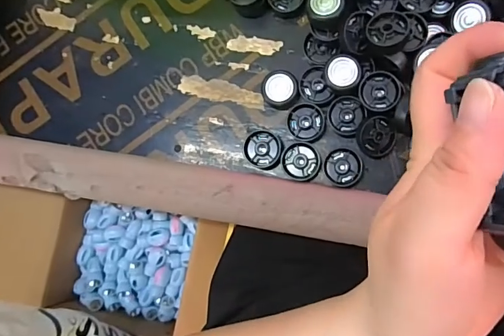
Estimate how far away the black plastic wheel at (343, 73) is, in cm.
25.6
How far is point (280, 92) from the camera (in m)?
0.262
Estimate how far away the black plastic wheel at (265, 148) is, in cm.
26.6
